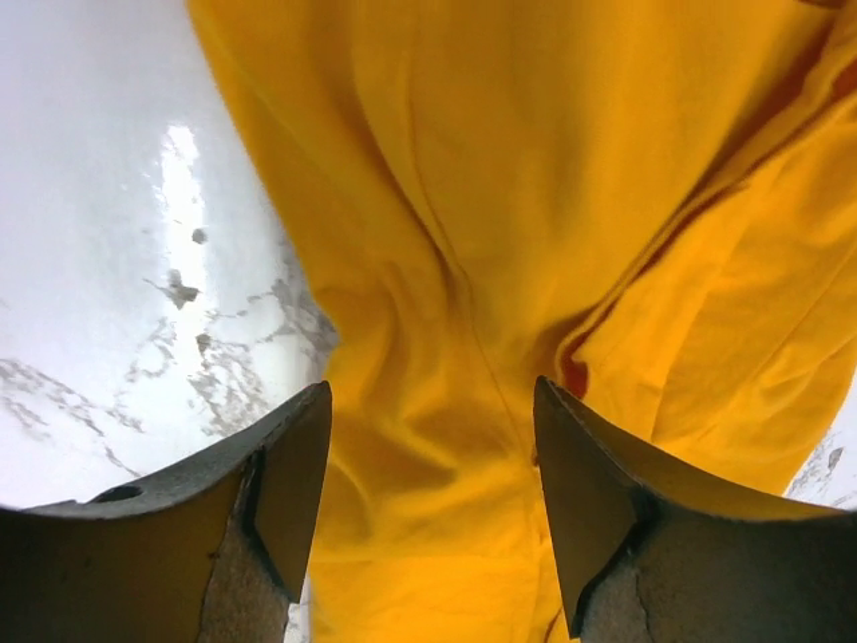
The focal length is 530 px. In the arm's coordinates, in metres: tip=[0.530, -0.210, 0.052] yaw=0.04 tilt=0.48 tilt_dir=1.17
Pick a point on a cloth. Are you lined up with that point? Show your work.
Cloth: at (596, 197)
Where the gripper would land: (420, 363)
Offset right in the picture ≈ 0.044 m
Offset up in the picture ≈ 0.052 m
Picture right, in the arm's axes = (cos(yaw), sin(yaw)) = (cos(0.04), sin(0.04)) = (0.999, 0.040)
Picture up, in the arm's axes = (-sin(yaw), cos(yaw)) = (-0.040, 0.999)
Move = offset right × picture right + offset up × picture up = 0.044 × (0.999, 0.040) + 0.052 × (-0.040, 0.999) = (0.042, 0.054) m
Target = tip + move = (0.530, -0.210) + (0.042, 0.054) = (0.572, -0.156) m
Distance to move = √(0.042² + 0.054²) = 0.068 m
Lined up (within 0.02 m)? 0.068 ≥ 0.02, so no
